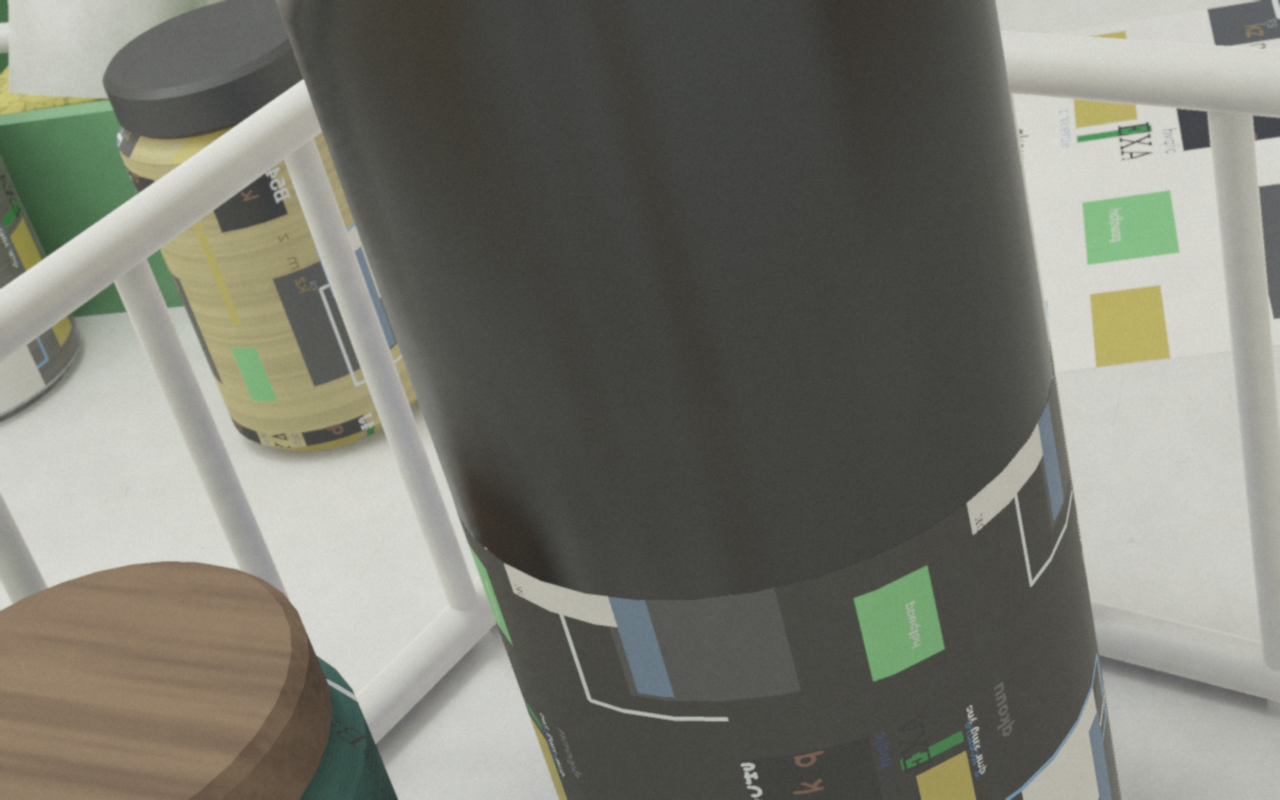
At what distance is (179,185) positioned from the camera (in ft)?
1.388

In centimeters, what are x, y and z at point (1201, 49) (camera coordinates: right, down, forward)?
(9.7, -6.1, 36.5)

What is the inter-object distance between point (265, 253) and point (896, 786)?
0.334 meters

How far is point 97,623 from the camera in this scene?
0.327 m

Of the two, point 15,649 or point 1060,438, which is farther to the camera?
point 15,649

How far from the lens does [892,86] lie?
239mm

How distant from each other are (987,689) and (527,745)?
0.220 metres

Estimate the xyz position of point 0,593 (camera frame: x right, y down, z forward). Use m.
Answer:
(-0.181, 0.055, 0.596)

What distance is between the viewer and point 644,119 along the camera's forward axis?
230 mm

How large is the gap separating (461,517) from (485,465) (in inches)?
0.95

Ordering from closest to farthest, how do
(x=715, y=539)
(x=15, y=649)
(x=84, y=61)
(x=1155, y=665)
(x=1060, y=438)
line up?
(x=715, y=539) < (x=1060, y=438) < (x=15, y=649) < (x=1155, y=665) < (x=84, y=61)

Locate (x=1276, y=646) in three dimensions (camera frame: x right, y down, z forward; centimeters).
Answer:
(13.0, 5.0, 43.1)

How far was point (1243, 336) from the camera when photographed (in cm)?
39.0

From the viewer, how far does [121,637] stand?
0.322m

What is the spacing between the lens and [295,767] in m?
0.301

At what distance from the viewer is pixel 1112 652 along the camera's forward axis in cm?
45.8

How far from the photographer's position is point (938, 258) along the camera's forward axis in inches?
9.96

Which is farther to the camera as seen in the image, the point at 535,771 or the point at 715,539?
the point at 535,771

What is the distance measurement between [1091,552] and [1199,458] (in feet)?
0.140

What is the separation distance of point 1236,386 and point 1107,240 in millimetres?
217

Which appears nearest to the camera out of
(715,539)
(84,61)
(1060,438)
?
(715,539)

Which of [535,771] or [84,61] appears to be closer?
[535,771]

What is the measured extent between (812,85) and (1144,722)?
255 mm
